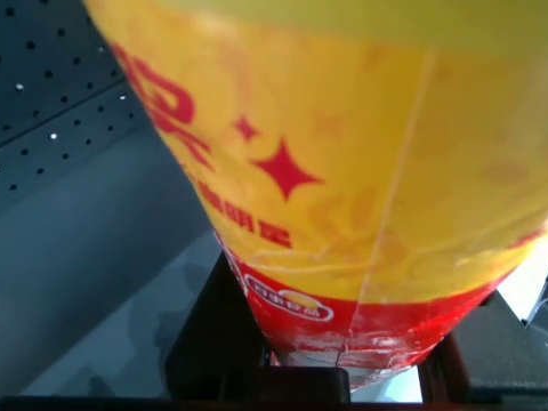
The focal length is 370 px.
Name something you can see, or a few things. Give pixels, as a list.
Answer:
- can (376,171)

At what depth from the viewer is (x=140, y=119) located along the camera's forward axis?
15.91 inches

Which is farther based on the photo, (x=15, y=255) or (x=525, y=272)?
(x=525, y=272)

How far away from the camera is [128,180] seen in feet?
1.184

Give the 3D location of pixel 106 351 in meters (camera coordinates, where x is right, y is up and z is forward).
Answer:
(-0.116, -0.102, 0.269)

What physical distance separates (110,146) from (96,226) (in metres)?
0.097

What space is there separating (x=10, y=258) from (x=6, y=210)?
52 millimetres

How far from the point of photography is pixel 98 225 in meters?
0.331

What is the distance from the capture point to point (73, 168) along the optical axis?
1.213 ft

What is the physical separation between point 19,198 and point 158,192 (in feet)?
0.378

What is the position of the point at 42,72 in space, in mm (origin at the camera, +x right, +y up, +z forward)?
(-183, 106, 314)

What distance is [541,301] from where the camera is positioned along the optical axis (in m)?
0.379

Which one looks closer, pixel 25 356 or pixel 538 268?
pixel 25 356

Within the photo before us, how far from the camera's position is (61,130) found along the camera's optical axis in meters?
0.347

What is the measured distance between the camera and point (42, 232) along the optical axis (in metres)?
0.326

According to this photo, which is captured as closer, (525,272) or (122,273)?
(122,273)

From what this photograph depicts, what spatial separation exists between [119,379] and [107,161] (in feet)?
0.675

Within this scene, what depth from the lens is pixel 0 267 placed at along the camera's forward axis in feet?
1.000
